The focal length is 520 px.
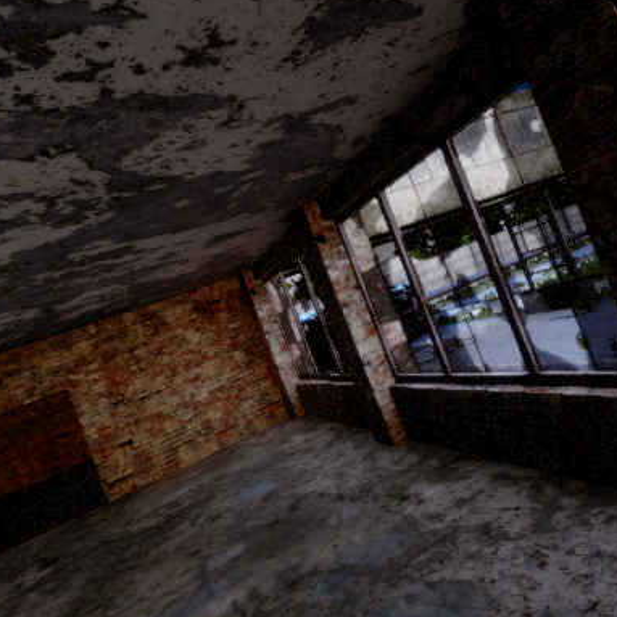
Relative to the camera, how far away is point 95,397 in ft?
33.7

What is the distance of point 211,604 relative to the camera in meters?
4.43

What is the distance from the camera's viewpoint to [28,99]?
7.68 feet

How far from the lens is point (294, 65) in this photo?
2.78 meters

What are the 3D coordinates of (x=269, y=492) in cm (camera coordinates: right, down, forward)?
(-44, 226, 670)

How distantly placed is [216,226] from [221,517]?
11.4 ft

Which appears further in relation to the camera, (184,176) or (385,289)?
(385,289)

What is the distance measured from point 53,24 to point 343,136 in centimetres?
271

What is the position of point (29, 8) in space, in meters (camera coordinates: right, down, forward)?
(-0.94, -1.02, 1.81)

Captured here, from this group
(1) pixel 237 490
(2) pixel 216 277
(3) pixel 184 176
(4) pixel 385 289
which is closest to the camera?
(3) pixel 184 176

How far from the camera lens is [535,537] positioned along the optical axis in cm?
333

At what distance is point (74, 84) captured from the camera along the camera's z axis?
92.0 inches

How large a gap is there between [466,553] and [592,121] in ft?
9.34

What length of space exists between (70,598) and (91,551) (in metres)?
1.48

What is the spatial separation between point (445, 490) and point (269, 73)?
3699 millimetres

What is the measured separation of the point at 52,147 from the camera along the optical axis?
112 inches

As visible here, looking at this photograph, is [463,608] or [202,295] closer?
[463,608]

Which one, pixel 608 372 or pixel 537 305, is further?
pixel 537 305

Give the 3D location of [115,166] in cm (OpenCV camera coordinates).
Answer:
(-120, -91, 337)

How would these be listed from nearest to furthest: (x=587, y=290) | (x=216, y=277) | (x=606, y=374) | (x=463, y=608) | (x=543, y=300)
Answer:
(x=463, y=608), (x=606, y=374), (x=216, y=277), (x=587, y=290), (x=543, y=300)

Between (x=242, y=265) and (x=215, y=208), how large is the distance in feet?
15.4

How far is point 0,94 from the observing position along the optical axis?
2.25 meters

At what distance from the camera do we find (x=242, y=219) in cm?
612
